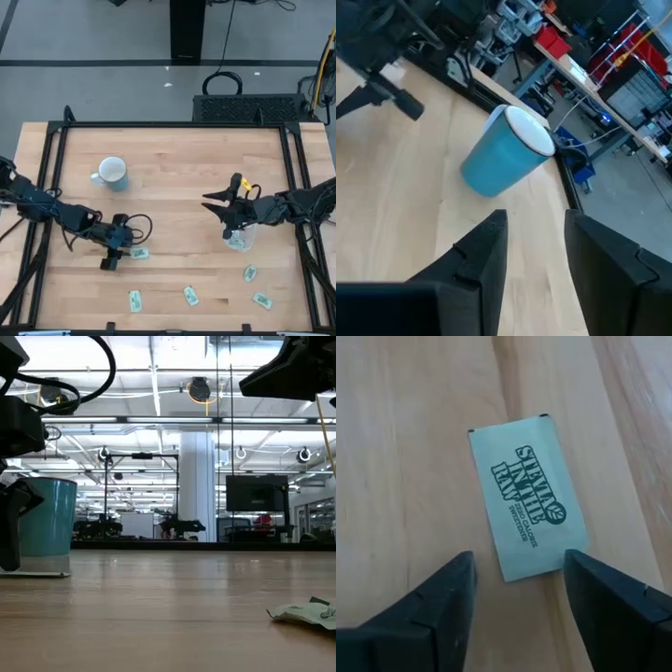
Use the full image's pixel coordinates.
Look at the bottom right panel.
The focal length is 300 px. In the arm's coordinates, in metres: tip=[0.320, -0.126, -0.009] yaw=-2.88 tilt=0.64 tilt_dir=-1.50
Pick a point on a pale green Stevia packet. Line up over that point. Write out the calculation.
Pale green Stevia packet: pixel (527, 509)
Where the gripper would land: (516, 560)
Error right in the image ≈ 0.004 m
Error up in the image ≈ 0.020 m
Image right, in the arm's axes = (cos(yaw), sin(yaw)) = (cos(-2.88), sin(-2.88)) = (-0.966, -0.259)
Image up, in the arm's axes = (-sin(yaw), cos(yaw)) = (0.259, -0.966)
Move = error right × image right + error up × image up = 0.004 × (-0.966, -0.259) + 0.020 × (0.259, -0.966) = (0.001, -0.020) m
Goal = tip + move = (0.320, -0.126) + (0.001, -0.020) = (0.321, -0.146) m
Length of the move = √(0.001² + (-0.020)²) = 0.02002 m
Lined up already (within 0.02 m)? 0.02002 ≥ 0.02, so no
